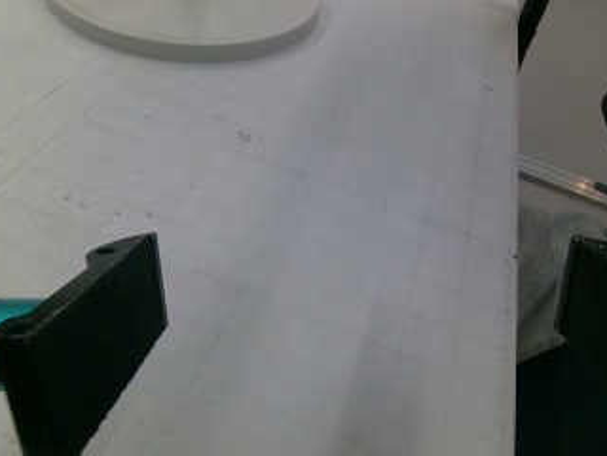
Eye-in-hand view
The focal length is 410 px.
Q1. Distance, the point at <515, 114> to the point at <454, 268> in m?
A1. 0.161 meters

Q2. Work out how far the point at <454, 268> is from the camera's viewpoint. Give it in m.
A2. 0.202 meters

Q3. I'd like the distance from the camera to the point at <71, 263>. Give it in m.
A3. 0.176 meters

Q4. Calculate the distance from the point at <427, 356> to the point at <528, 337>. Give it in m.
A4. 0.175 meters

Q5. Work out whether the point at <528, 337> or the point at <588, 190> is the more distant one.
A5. The point at <588, 190>

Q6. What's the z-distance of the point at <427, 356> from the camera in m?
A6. 0.172 meters

